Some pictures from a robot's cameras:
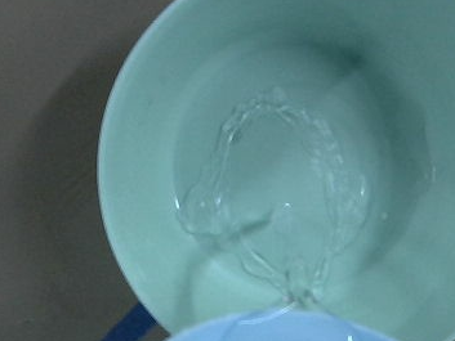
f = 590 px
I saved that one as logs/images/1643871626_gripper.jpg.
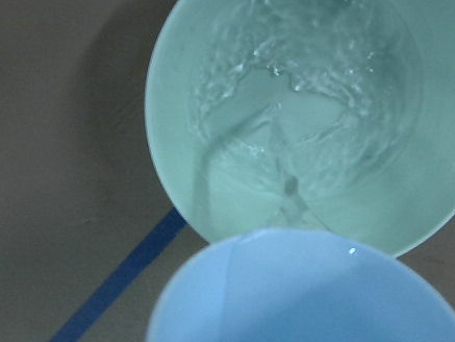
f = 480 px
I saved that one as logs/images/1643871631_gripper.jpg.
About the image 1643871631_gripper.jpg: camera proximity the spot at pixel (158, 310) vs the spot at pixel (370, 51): The spot at pixel (158, 310)
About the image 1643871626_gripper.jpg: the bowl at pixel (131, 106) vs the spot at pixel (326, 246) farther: The spot at pixel (326, 246)
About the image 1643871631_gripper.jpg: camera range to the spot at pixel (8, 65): 19.2 cm
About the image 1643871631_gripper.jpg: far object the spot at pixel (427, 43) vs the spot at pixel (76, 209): The spot at pixel (76, 209)
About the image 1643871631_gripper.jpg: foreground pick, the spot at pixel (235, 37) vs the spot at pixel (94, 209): The spot at pixel (235, 37)
